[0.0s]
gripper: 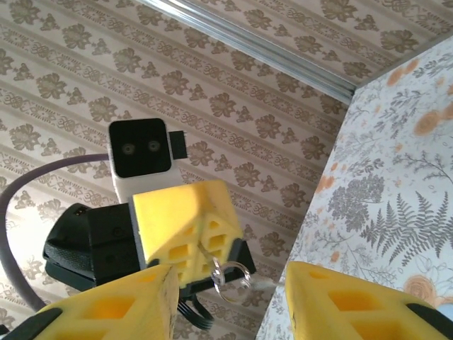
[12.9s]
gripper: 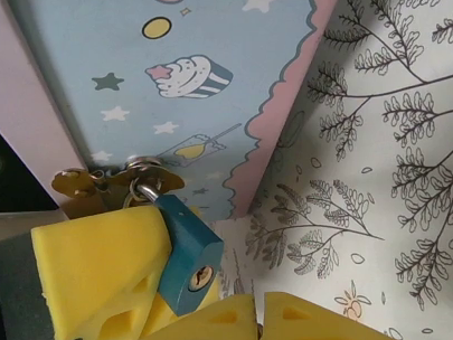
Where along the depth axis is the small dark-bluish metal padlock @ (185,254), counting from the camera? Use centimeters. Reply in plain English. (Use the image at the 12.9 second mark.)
Looking through the camera, the small dark-bluish metal padlock @ (185,254) is about 12 cm away.

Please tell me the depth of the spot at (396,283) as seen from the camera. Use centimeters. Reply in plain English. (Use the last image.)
The picture puts the spot at (396,283) at a depth of 11 cm.

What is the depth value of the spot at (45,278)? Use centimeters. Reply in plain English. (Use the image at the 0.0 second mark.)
The z-distance from the camera to the spot at (45,278) is 66 cm.

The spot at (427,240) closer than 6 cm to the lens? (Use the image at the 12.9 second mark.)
No.

